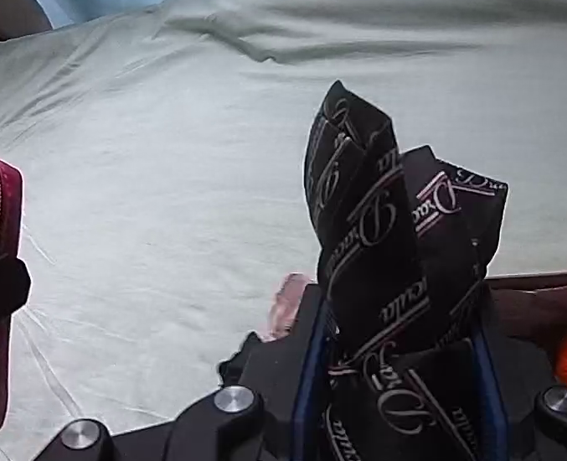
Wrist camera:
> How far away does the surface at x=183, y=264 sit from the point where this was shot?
~0.539 m
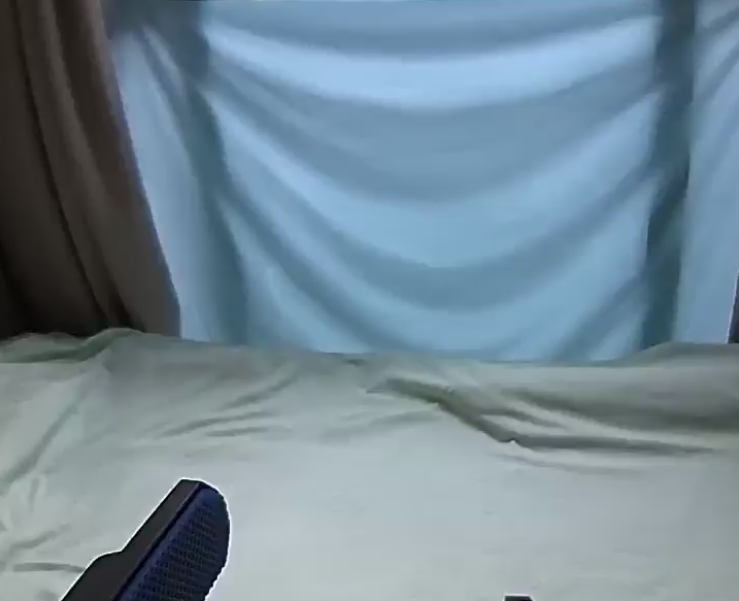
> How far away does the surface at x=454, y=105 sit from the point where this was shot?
~1.064 m
